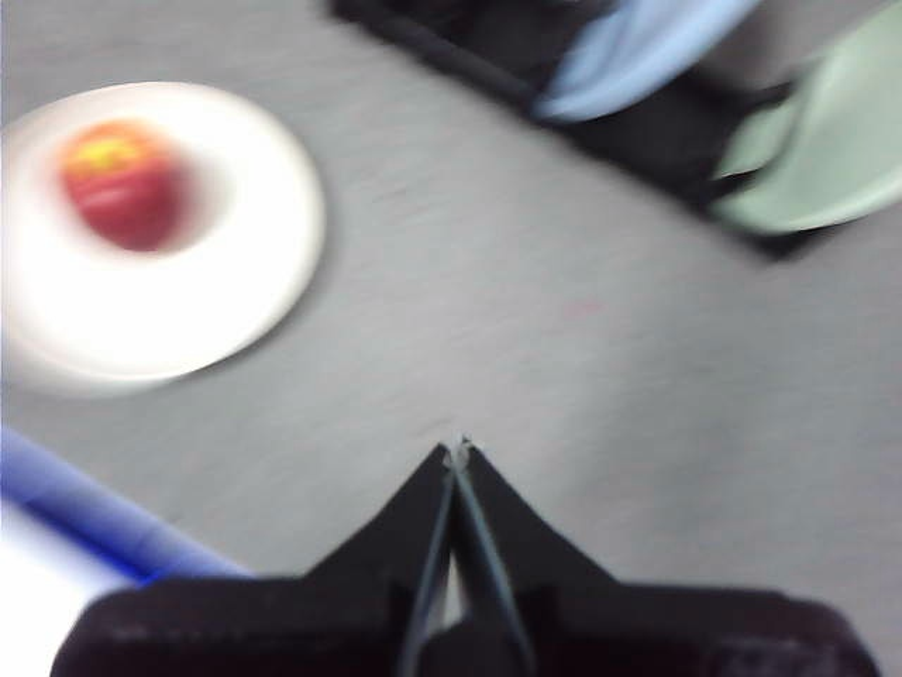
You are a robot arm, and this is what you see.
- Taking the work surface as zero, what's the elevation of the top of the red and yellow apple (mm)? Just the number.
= 73
